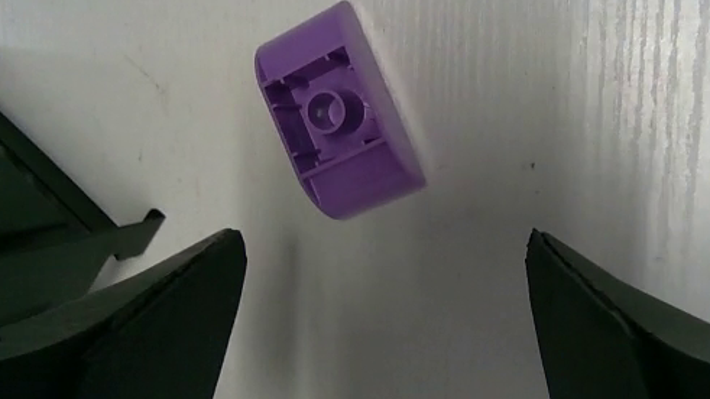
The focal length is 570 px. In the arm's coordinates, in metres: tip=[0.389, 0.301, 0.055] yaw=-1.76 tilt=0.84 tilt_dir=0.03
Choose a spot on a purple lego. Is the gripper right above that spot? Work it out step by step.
Purple lego: pixel (323, 86)
Spot straight below the gripper: (416, 224)
Gap right in the picture ~ -0.026 m
Gap up in the picture ~ 0.043 m
Picture right, in the arm's axes = (cos(yaw), sin(yaw)) = (cos(-1.76), sin(-1.76)) = (-0.188, -0.982)
Picture up, in the arm's axes = (-sin(yaw), cos(yaw)) = (0.982, -0.188)
Move = gap right * picture right + gap up * picture up = -0.026 * (-0.188, -0.982) + 0.043 * (0.982, -0.188) = (0.047, 0.017) m
New position = tip + move = (0.389, 0.301) + (0.047, 0.017) = (0.436, 0.318) m
Distance to move = sqrt(0.047**2 + 0.017**2) = 0.050 m
Lined up (within 0.02 m)? 0.050 >= 0.02, so no
